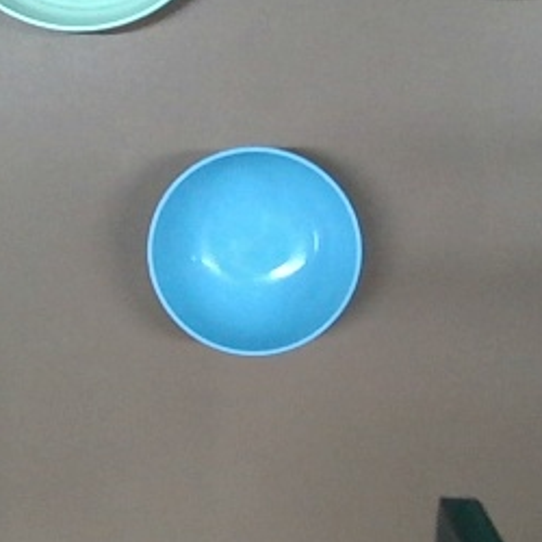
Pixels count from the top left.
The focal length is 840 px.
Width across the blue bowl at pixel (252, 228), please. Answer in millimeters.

About 138mm.

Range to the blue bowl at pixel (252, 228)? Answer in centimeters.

About 57.6cm.

